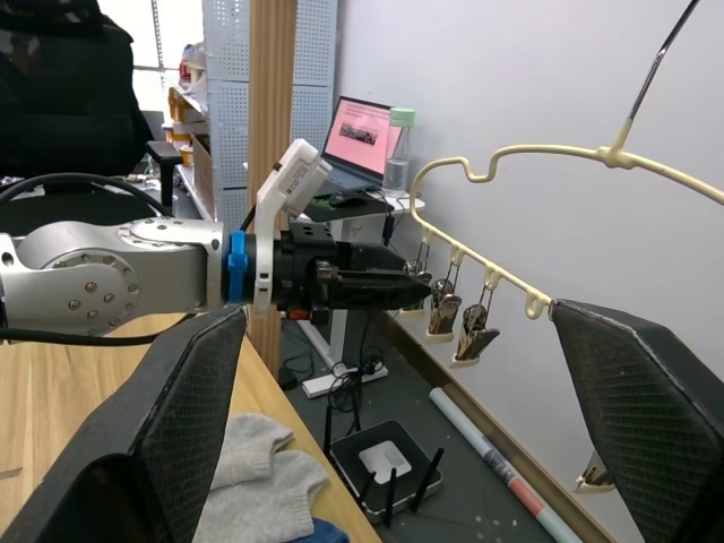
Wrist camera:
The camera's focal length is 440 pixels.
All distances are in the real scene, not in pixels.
pixel [293, 148]–pixel [627, 474] distance: 253 millimetres.
pixel [53, 485]–pixel [281, 74] distance: 529 millimetres.
pixel [261, 40]–pixel [126, 365] distance: 418 millimetres.
